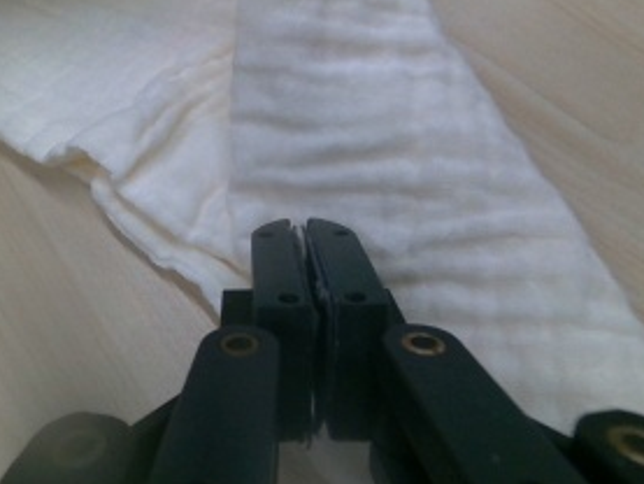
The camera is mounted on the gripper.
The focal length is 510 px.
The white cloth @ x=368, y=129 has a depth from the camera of 0.119m.
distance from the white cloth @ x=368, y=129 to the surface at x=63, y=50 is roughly 0.108m
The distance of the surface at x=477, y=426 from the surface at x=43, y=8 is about 0.187m.
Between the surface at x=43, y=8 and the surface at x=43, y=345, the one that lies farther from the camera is the surface at x=43, y=8.
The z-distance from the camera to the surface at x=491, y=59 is 0.145m.
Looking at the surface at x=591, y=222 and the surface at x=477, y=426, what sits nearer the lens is the surface at x=477, y=426.
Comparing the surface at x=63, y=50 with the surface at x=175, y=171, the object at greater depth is the surface at x=63, y=50.
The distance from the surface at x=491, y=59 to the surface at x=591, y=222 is 0.053m.
